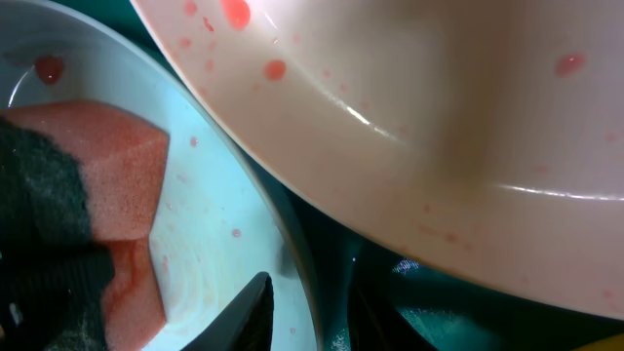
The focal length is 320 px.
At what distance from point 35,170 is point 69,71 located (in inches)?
1.56

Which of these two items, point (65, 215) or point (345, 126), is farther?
point (65, 215)

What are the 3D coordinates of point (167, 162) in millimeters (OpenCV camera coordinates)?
(-46, -4, 103)

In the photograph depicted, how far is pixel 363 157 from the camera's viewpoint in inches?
2.77

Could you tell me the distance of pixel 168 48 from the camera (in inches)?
2.48

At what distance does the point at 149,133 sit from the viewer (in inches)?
3.91

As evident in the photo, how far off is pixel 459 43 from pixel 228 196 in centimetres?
7.3

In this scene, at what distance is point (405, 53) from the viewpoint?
0.210 ft

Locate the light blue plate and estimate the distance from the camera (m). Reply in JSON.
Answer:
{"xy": [215, 224], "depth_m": 0.104}

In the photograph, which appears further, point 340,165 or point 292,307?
point 292,307

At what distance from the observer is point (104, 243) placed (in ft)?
0.340

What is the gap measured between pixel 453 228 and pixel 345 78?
0.039 metres

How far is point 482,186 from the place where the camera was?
67mm

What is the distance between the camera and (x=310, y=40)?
2.69 inches

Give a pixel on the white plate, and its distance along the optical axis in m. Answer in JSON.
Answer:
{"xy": [440, 116], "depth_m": 0.066}

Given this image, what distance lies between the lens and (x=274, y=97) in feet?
0.231

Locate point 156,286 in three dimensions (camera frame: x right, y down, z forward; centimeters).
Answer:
(-6.2, 4.5, 12.7)

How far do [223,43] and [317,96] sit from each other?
23 millimetres
